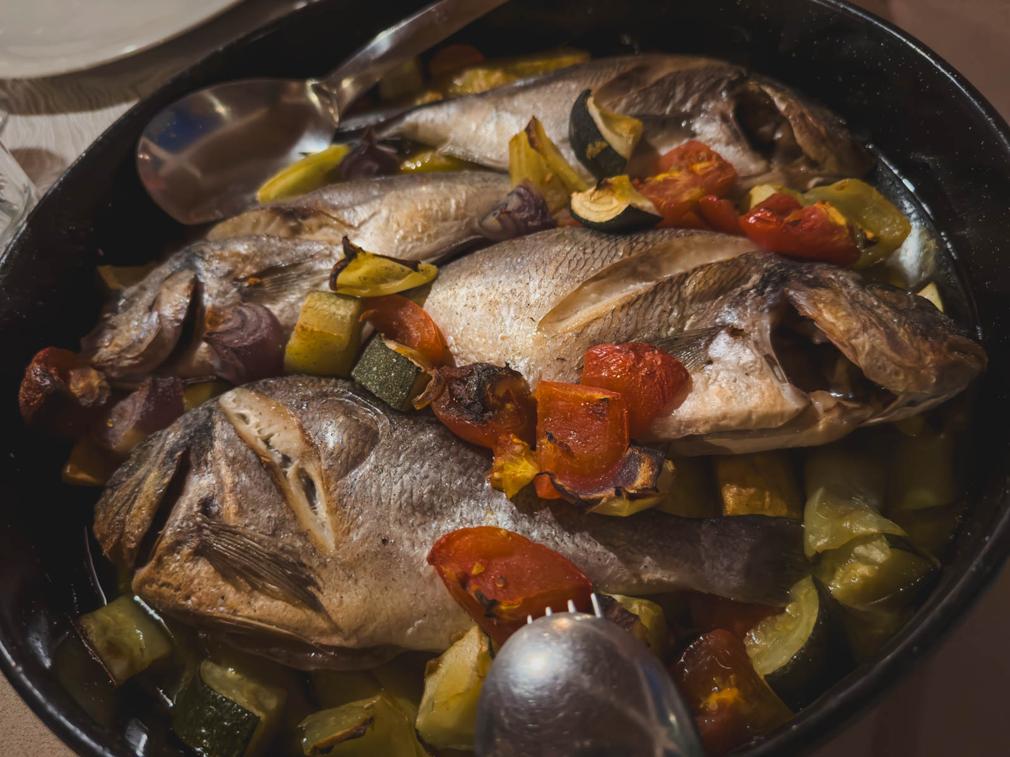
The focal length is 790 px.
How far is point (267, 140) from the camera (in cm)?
41.7
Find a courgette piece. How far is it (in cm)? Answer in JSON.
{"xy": [801, 645], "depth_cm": 25.6}
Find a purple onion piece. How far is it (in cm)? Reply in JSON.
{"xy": [141, 414], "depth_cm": 32.4}
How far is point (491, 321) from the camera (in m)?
0.306
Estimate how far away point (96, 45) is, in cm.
46.5
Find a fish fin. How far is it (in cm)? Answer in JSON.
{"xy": [257, 563], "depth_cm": 26.9}
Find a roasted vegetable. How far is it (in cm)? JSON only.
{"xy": [506, 578], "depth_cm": 24.9}
